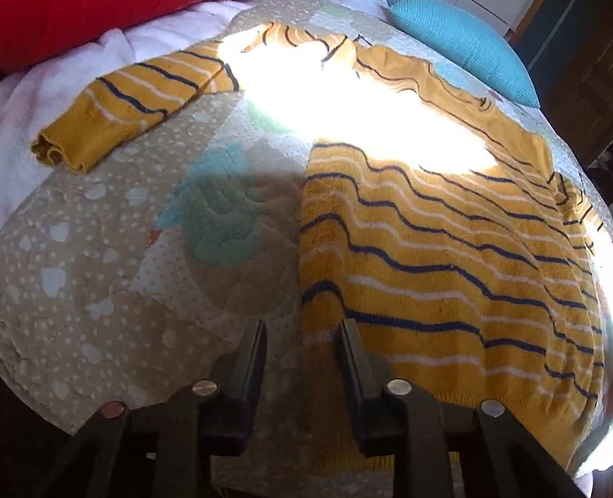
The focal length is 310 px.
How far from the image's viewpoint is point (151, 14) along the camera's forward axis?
28.9 cm

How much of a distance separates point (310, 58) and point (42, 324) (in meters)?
0.344

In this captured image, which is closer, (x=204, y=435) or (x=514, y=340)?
(x=204, y=435)

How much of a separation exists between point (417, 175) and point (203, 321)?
206 mm

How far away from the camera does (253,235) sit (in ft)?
0.552

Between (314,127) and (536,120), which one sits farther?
(536,120)

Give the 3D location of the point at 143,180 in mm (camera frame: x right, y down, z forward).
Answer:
(-96, -40, 163)

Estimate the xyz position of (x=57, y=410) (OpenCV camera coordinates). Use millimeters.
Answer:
(-141, 92, 117)

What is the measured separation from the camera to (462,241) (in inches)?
8.30

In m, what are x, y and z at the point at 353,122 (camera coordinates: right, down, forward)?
(0.045, -0.120, 0.278)

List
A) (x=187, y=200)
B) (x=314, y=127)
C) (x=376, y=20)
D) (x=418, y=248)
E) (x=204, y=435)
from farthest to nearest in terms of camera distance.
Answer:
1. (x=376, y=20)
2. (x=314, y=127)
3. (x=418, y=248)
4. (x=187, y=200)
5. (x=204, y=435)

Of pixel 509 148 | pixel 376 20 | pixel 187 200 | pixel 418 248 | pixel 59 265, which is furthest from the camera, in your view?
pixel 376 20

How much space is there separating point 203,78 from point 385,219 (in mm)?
182

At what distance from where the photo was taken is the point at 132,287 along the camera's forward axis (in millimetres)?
133

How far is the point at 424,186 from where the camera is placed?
9.53 inches

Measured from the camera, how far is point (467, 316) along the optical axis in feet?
0.545

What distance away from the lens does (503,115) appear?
0.438m

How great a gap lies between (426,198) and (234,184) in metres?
0.147

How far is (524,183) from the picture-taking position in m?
0.332

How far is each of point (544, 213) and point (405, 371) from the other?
0.321 m

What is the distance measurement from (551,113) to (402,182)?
3.339 m

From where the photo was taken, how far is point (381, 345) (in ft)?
0.489

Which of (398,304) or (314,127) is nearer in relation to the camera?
(398,304)
